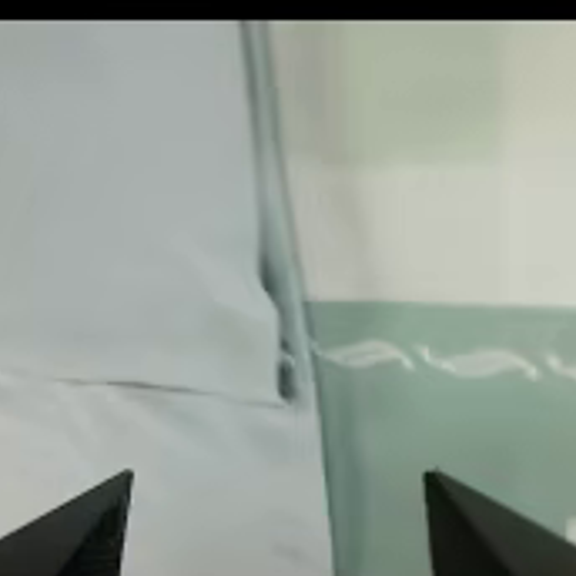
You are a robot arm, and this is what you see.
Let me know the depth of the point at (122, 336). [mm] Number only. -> 283
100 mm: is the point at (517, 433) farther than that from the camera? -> yes
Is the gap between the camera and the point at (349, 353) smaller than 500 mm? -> yes
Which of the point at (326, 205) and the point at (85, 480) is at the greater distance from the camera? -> point at (85, 480)
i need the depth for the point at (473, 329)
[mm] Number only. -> 225
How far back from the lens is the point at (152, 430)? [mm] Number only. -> 306
